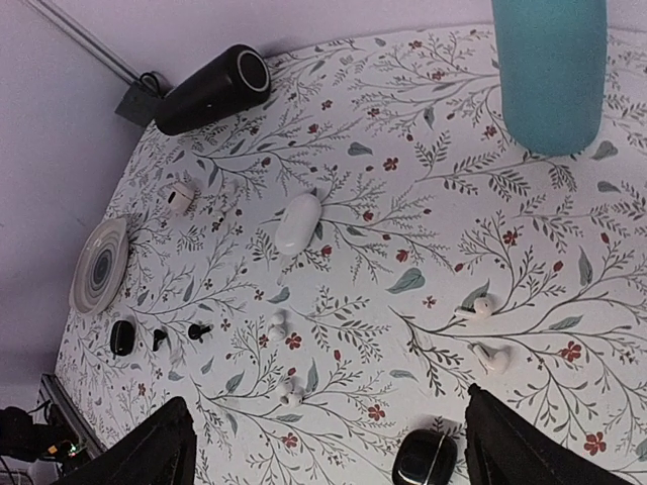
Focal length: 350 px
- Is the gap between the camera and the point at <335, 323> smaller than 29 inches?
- Yep.
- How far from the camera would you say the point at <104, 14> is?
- 19.3 inches.
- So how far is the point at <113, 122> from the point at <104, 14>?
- 10.5 inches.
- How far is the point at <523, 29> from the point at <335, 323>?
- 11.0 inches.
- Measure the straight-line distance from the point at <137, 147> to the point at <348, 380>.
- 26.8 inches.
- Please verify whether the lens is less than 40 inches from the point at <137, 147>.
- Yep.
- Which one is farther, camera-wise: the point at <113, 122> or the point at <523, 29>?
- The point at <113, 122>.
